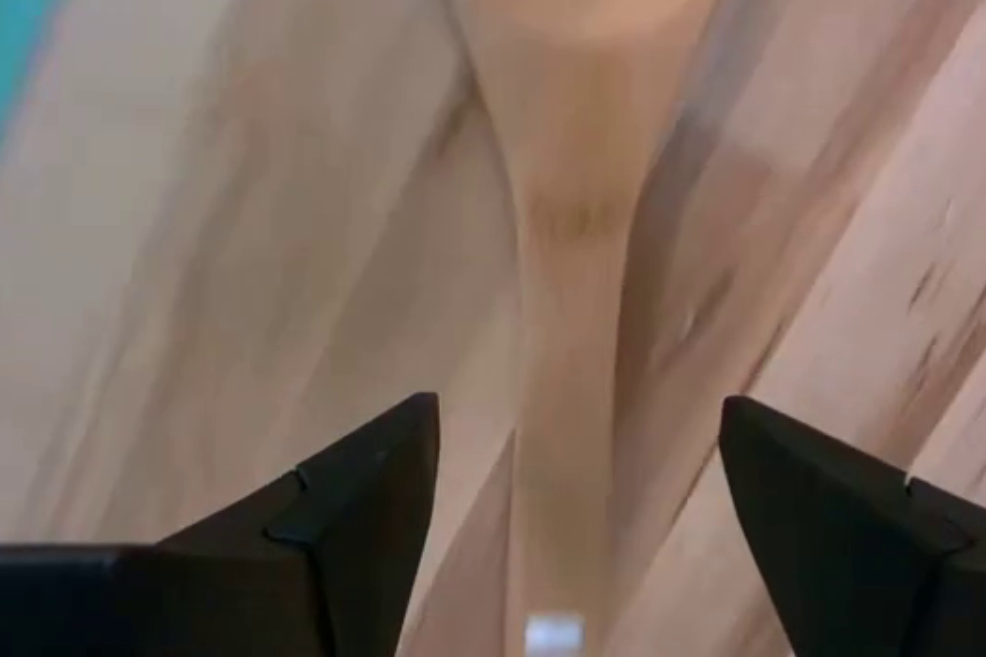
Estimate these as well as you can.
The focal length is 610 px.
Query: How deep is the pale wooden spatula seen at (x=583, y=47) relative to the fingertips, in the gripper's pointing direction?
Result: 2.6 centimeters
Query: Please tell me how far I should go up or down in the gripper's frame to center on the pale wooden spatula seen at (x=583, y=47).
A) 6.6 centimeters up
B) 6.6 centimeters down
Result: A
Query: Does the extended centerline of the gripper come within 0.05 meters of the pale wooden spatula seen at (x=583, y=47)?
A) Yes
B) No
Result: B
